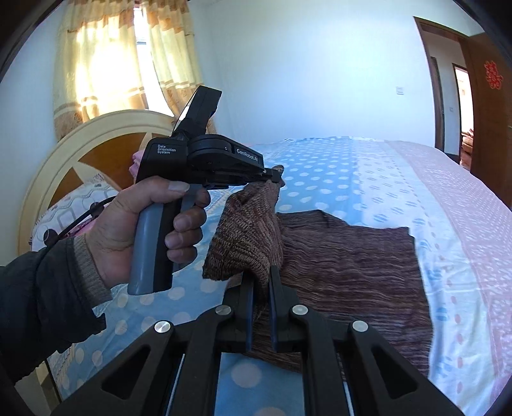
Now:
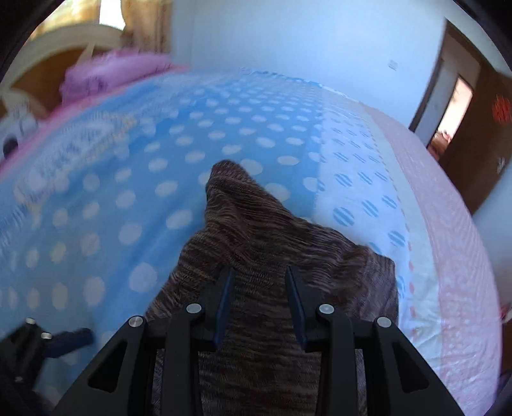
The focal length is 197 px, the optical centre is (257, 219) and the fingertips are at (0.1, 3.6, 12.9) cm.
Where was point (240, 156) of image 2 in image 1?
[313, 202]
